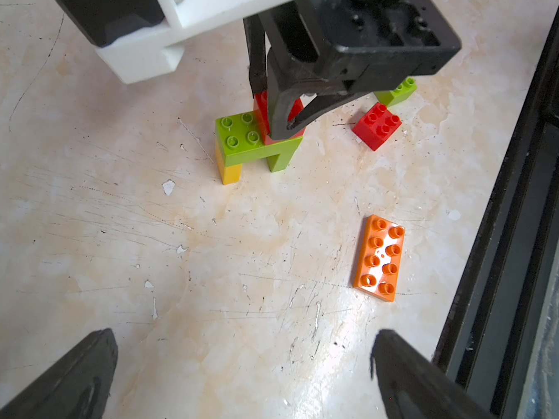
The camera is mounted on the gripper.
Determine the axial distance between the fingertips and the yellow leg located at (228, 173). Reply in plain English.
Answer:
That'd be 0.158 meters.
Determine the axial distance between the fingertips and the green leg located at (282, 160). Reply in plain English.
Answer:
That'd be 0.170 meters.
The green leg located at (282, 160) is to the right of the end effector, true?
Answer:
Yes.
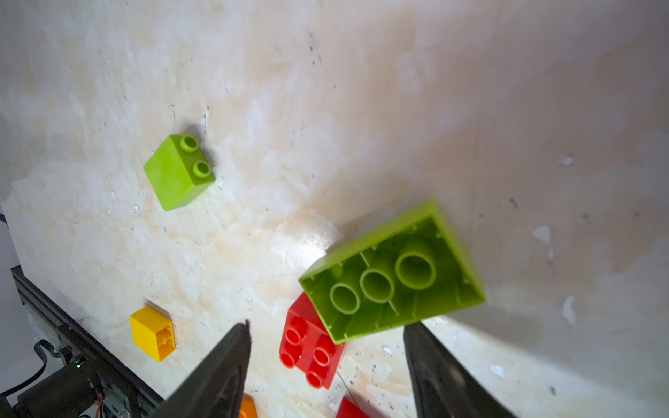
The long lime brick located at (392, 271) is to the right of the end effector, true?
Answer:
Yes.
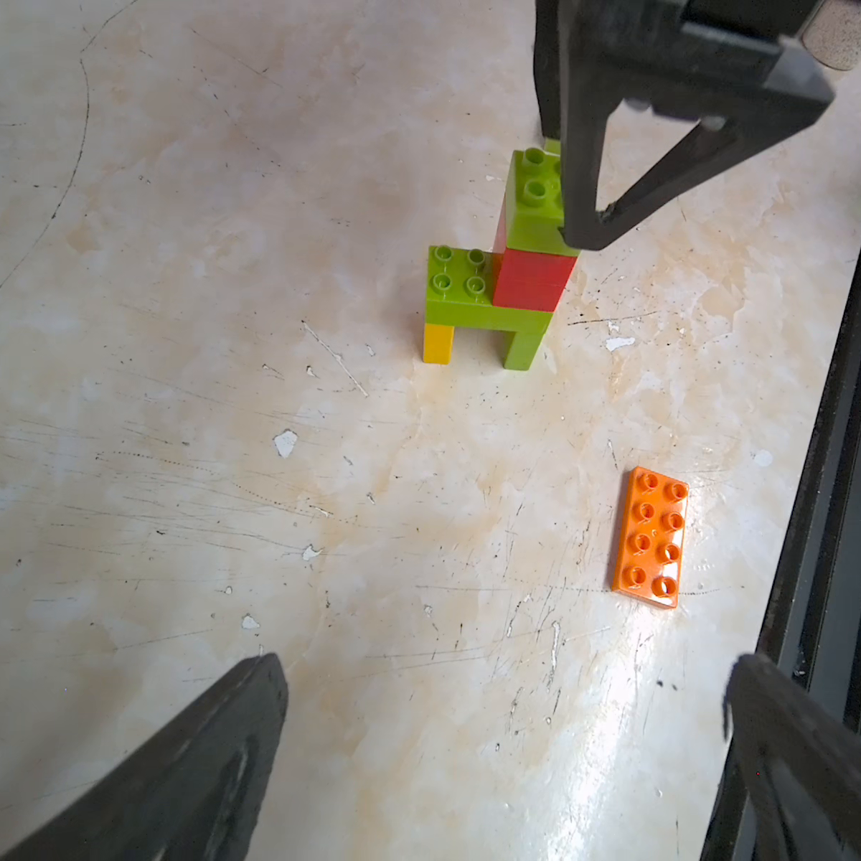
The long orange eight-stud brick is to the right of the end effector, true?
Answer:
Yes.
